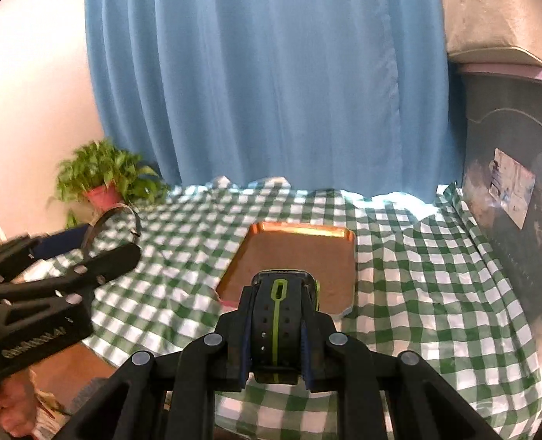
> At what distance from the camera does pixel (x=341, y=57) appear? I need it in mm.
464
> Estimate the distance from the camera to pixel (x=344, y=219). I need it in mm.
592
> Check: pixel (x=105, y=96) nearer than 2000 mm to camera? True or false?
True.
> Which is the far one, pixel (x=301, y=303) or pixel (x=182, y=113)?
pixel (x=182, y=113)
> For pixel (x=409, y=146) and pixel (x=118, y=247), whose distance to the camera is larger?
pixel (x=409, y=146)
